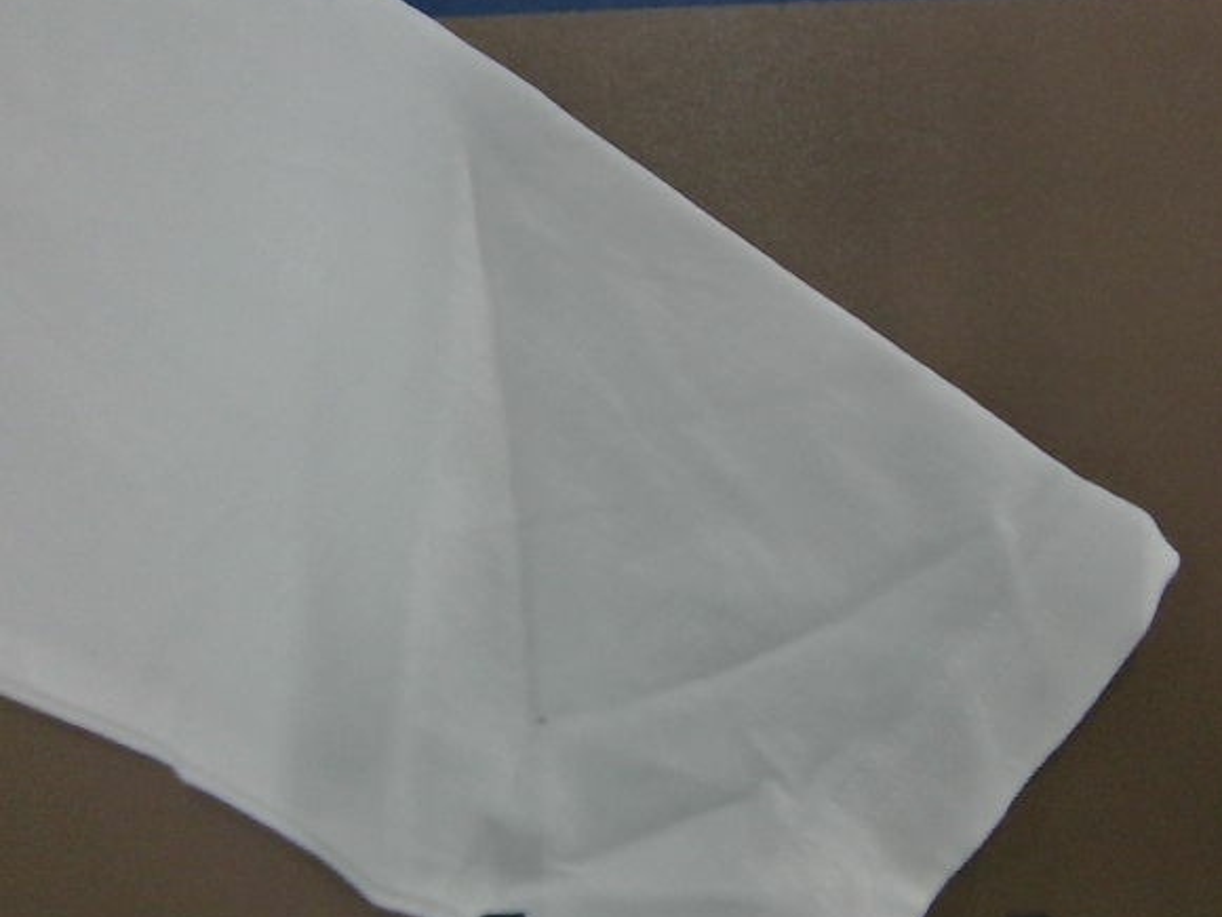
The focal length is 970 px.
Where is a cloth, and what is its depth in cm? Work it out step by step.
Pixel: (460, 509)
Edges: (225, 798), (643, 170)
Size in the image = √((643 - 225)² + (798 - 170)²) = 754 px
Physical size ≈ 14.1 cm
Distance from the camera = focal length × physical size / size in the image = 970 × 14.1 / 754 = 18.1 cm
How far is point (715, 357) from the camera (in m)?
0.187
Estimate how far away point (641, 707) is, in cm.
17.5
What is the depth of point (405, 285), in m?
0.191
